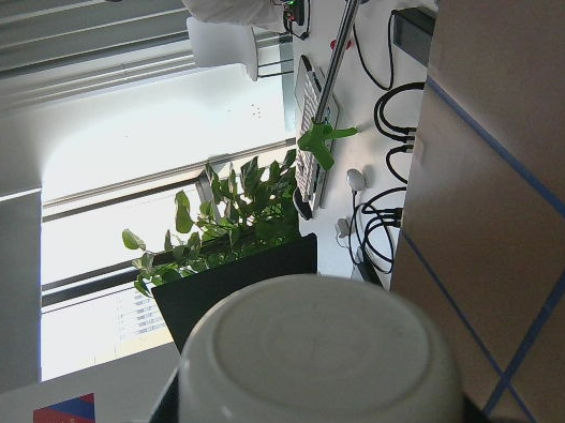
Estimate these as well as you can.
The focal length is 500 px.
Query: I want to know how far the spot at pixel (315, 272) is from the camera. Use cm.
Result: Around 100.9 centimetres.
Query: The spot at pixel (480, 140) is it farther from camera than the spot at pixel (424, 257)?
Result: no
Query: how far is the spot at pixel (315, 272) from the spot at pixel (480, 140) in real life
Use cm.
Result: 58.0 centimetres or so.
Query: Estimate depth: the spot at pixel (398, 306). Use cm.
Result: Roughly 12.2 centimetres from the viewpoint.
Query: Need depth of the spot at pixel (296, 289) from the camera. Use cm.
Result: It's roughly 12.9 centimetres from the lens.
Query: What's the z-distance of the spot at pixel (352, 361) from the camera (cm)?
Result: Around 10.8 centimetres.
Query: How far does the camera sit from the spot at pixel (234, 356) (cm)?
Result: The spot at pixel (234, 356) sits about 11.0 centimetres away.
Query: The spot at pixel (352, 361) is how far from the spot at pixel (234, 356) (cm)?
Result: I get 2.6 centimetres.
